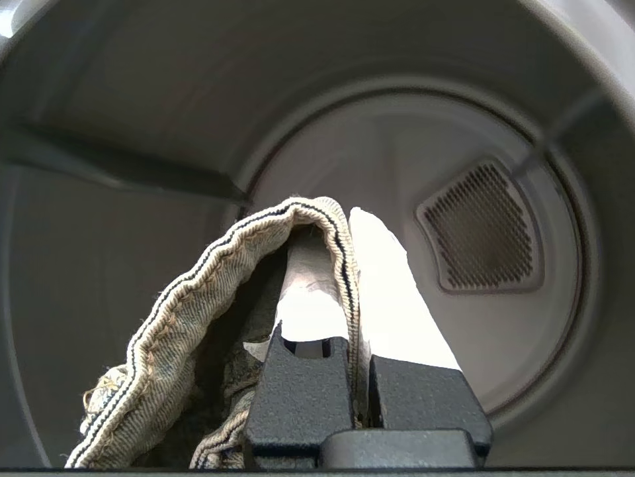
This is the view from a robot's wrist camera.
How far back from the lens is pixel x=491, y=291? I need it in m. Roughly is fine.
~0.74 m
I'm wondering how far pixel x=493, y=366 is from pixel x=327, y=177. I need it in m. Roughly is fine.
~0.45 m
Taking 0.4 m as the threshold, is pixel x=489, y=396 beyond it from the camera? Reply YES or NO.
YES
Depth of pixel x=493, y=366 from the viewer? I need it in m. Roughly is fine.
~0.73 m
How far would I have to move to get from pixel x=489, y=396 to pixel x=491, y=291 in a straight line? I need it in m. Roughly is fine.
~0.18 m
Camera distance of pixel x=461, y=222? I need it in m. Roughly is fine.
~0.76 m
Compared with pixel x=327, y=177, is pixel x=192, y=205 farther from the camera? Reply YES or NO.
NO
